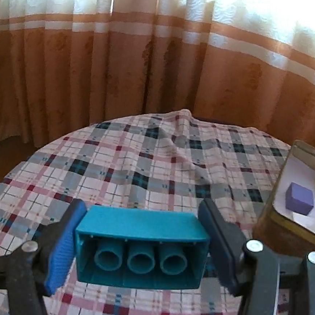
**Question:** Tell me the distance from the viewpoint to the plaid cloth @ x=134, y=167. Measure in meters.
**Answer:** About 0.293 meters from the camera.

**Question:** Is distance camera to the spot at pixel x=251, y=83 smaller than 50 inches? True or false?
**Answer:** true

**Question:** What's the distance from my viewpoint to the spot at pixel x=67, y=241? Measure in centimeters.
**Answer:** The depth is 8.7 centimeters.

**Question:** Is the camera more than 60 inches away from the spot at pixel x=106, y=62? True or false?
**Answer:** false

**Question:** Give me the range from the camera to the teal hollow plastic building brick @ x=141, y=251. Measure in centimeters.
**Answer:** The depth is 9.1 centimeters.

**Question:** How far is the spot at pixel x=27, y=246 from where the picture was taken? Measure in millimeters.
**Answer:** Around 71 millimeters.

